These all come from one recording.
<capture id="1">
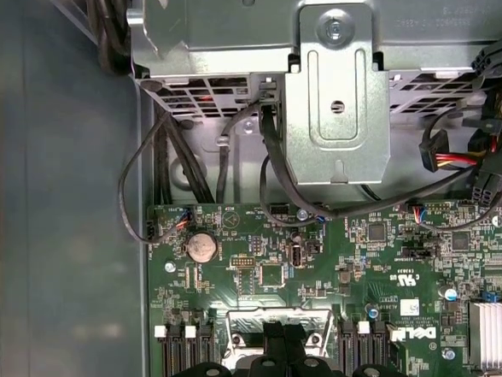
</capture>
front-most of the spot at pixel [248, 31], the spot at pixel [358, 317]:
spot at pixel [248, 31]
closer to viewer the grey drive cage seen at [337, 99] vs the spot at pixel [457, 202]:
grey drive cage seen at [337, 99]
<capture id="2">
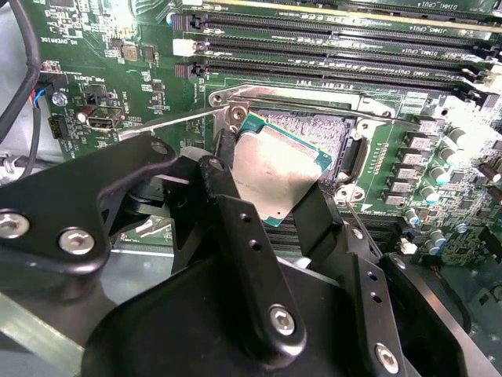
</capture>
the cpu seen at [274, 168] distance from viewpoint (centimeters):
14
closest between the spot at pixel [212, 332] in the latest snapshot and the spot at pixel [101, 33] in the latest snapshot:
spot at pixel [212, 332] in the latest snapshot
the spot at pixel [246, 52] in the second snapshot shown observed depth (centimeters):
15
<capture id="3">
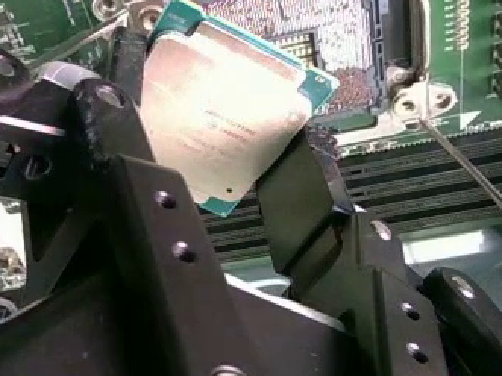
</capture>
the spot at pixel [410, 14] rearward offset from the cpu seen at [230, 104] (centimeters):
4
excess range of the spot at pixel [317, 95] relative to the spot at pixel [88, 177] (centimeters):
5
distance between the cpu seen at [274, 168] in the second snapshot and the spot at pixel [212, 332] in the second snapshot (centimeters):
9
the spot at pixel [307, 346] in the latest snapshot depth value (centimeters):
9
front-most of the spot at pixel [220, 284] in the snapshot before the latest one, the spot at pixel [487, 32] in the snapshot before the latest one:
spot at pixel [220, 284] in the snapshot before the latest one
